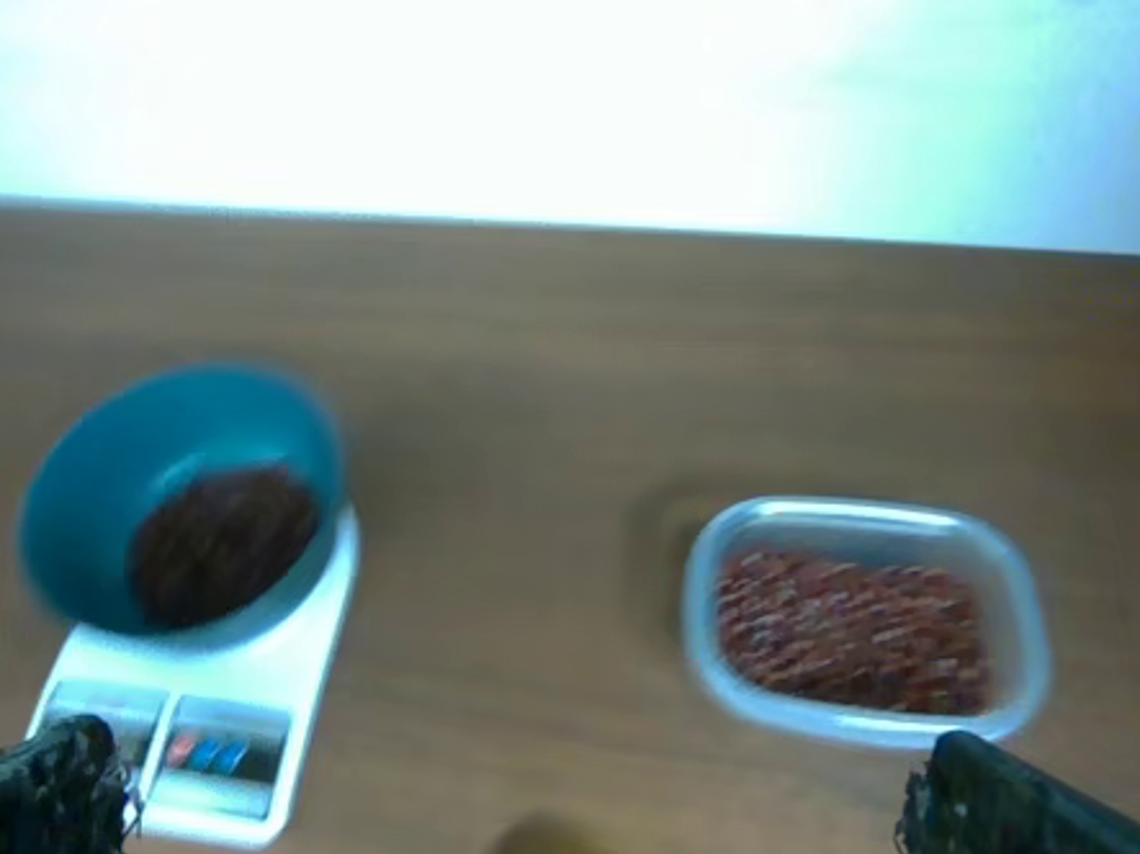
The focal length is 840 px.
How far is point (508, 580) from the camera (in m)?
0.51
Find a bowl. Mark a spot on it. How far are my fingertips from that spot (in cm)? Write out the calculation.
Where the fingertips would meet: at (526, 767), depth ≈ 9.5 cm
Bowl: at (876, 536), depth ≈ 44.0 cm
Ahead = object depth - fingertip depth = 44.0 - 9.5 = 34.5 cm
Right of the fingertips ≈ 18.4 cm
Down from the fingertips ≈ 0.5 cm
Total distance = √(ahead² + right² + down²) = √(34.5² + 18.4² + 0.5²) = 39.1 cm
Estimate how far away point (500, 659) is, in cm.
47.9
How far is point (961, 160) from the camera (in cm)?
58.5
